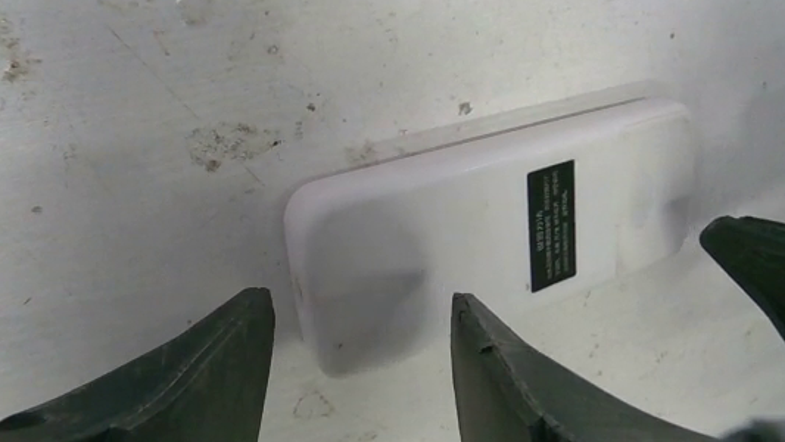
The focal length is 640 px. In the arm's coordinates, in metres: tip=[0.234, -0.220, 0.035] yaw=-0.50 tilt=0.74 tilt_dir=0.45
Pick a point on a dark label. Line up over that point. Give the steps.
Dark label: pixel (553, 181)
Where the gripper would land: (340, 285)
Offset right in the picture ≈ 0.064 m
Offset up in the picture ≈ 0.020 m
Picture right, in the arm's axes = (cos(yaw), sin(yaw)) = (cos(-0.50), sin(-0.50)) = (0.878, -0.479)
Picture up, in the arm's axes = (-sin(yaw), cos(yaw)) = (0.479, 0.878)
Move = offset right × picture right + offset up × picture up = 0.064 × (0.878, -0.479) + 0.020 × (0.479, 0.878) = (0.066, -0.013) m
Goal = tip + move = (0.234, -0.220) + (0.066, -0.013) = (0.300, -0.233) m
Length of the move = √(0.066² + (-0.013)²) = 0.067 m
Lined up to begin with (within 0.02 m)? 0.067 ≥ 0.02, so no
